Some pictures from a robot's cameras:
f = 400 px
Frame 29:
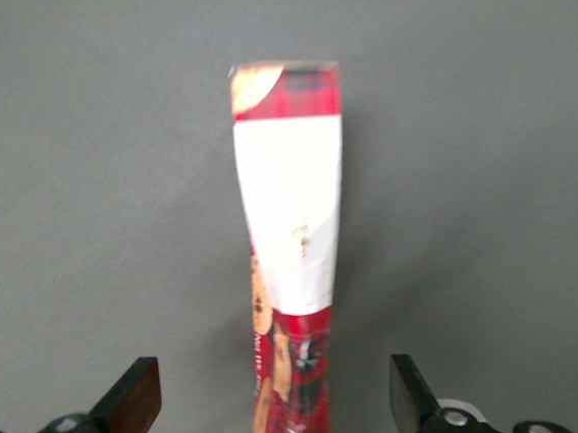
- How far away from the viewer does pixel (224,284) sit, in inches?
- Close to 9.5 inches.
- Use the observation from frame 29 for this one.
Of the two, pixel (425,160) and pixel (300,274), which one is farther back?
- Pixel (425,160) sits farther back.
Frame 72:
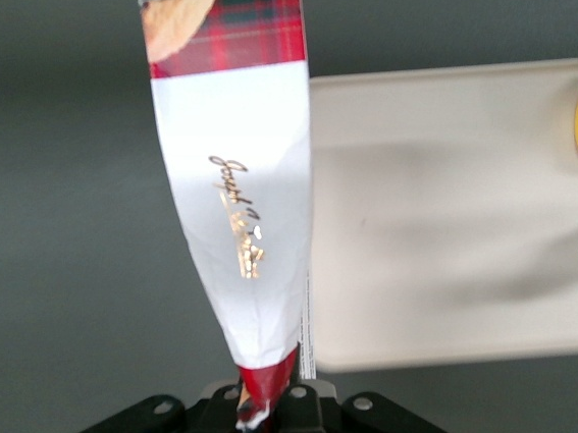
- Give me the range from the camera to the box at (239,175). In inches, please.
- The box at (239,175) sits about 3.9 inches away.
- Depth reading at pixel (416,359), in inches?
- Somewhere near 14.6 inches.
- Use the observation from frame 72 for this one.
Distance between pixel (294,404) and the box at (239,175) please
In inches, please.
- 2.6 inches or so.
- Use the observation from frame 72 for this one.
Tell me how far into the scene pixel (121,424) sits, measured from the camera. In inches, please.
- About 3.9 inches from the camera.
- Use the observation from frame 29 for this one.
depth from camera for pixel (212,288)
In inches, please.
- About 9.5 inches from the camera.
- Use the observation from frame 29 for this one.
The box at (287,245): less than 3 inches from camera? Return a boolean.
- False
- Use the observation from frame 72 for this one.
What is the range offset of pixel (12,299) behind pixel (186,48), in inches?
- It's 11.1 inches farther away.
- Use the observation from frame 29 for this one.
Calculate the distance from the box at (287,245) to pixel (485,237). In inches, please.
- It's about 5.5 inches.
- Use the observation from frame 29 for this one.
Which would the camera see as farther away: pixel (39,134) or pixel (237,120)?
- Pixel (39,134), it's more distant.
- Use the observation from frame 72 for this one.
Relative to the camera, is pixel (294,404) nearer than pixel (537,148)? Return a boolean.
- True
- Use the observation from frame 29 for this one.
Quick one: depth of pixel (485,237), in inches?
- 9.1 inches, roughly.
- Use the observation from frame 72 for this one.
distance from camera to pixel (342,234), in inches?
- About 14.3 inches from the camera.
